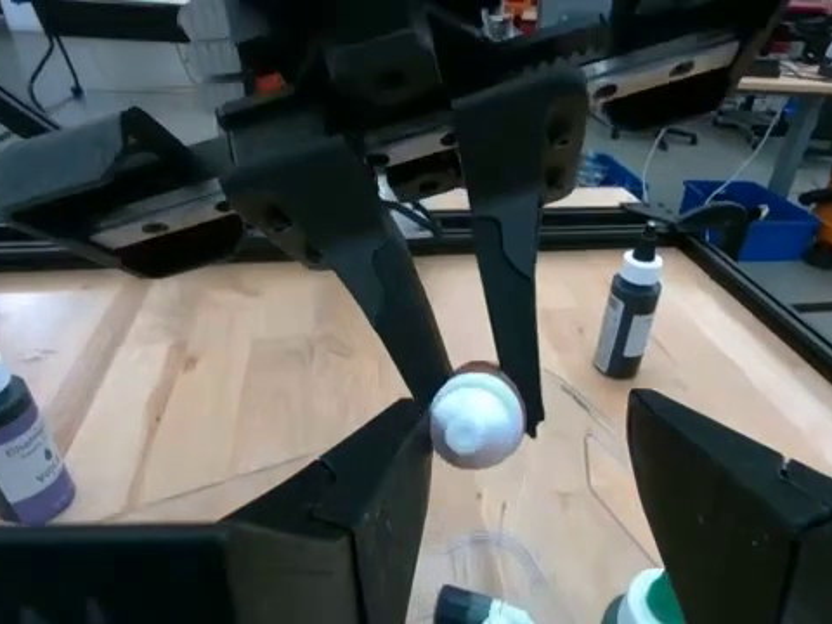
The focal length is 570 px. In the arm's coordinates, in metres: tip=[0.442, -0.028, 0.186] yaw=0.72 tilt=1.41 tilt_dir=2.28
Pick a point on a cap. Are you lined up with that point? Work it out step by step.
Cap: pixel (475, 418)
Spot straight below the gripper: (533, 409)
Offset right in the image: about -0.011 m
Offset up in the image: about -0.005 m
Image right, in the arm's axes = (cos(yaw), sin(yaw)) = (cos(0.72), sin(0.72)) = (0.752, 0.659)
Image up, in the arm's axes = (-sin(yaw), cos(yaw)) = (-0.659, 0.752)
Move = offset right * image right + offset up * image up = -0.011 * (0.752, 0.659) + (-0.005) * (-0.659, 0.752) = (-0.005, -0.011) m
New position = tip + move = (0.442, -0.028) + (-0.005, -0.011) = (0.437, -0.039) m
Length of the move = sqrt((-0.005)^2 + (-0.011)^2) = 0.012 m
Lined up (within 0.02 m)? 0.012 < 0.02, so yes
